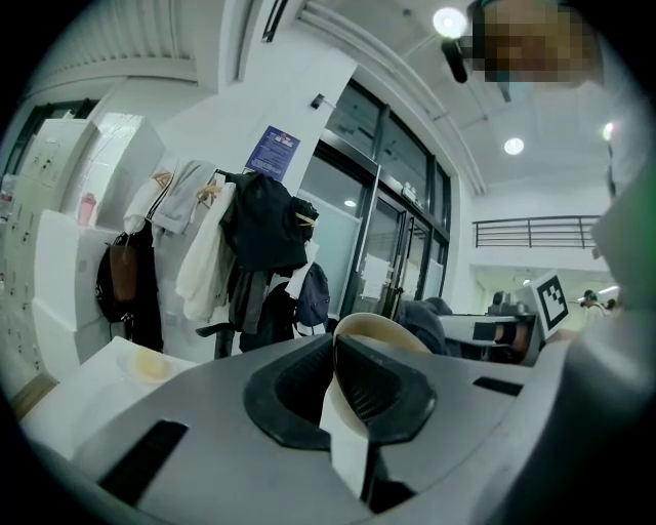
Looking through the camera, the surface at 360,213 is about 1.97 meters away.
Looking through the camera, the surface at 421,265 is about 2.61 meters away.
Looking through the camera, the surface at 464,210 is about 3.26 meters away.
